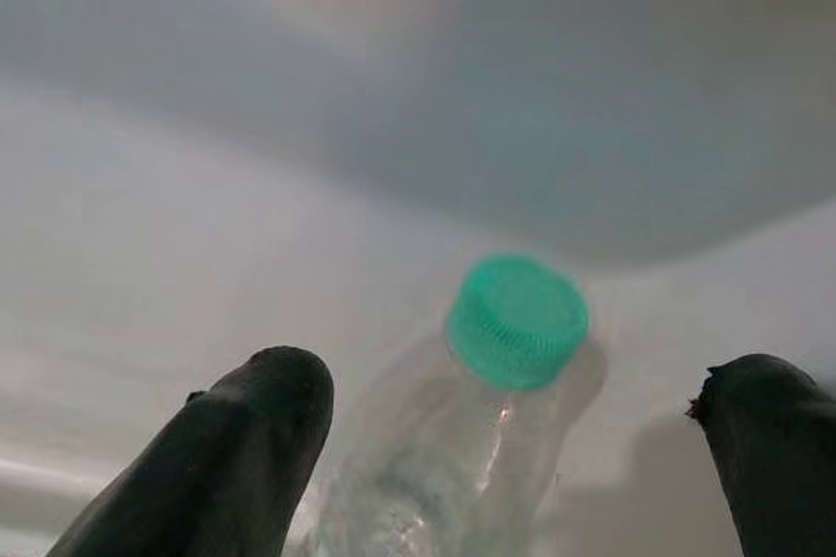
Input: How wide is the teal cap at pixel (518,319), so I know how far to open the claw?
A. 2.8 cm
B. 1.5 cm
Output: A. 2.8 cm
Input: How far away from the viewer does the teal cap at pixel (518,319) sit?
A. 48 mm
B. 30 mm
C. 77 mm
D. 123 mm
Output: D. 123 mm
